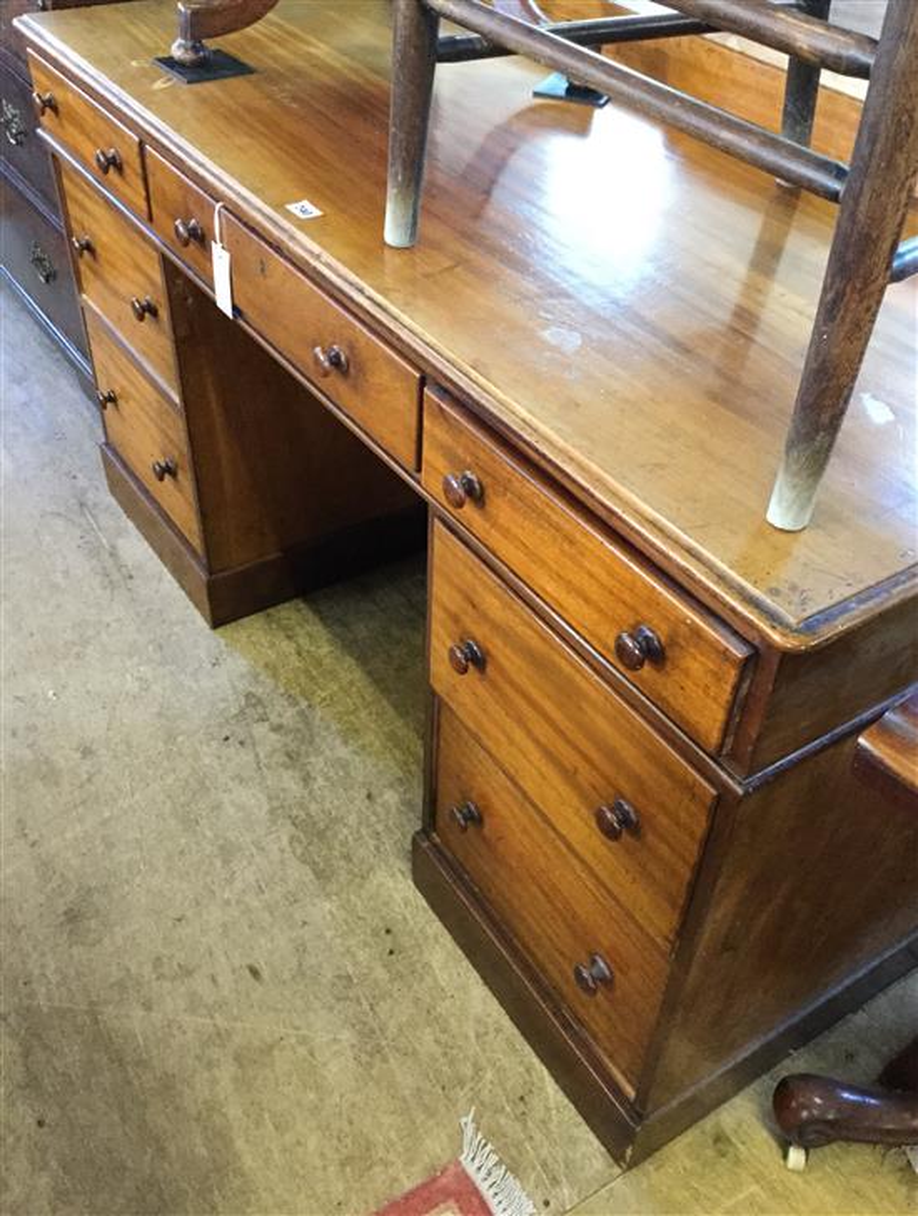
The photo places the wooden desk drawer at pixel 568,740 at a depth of 1.64 metres.
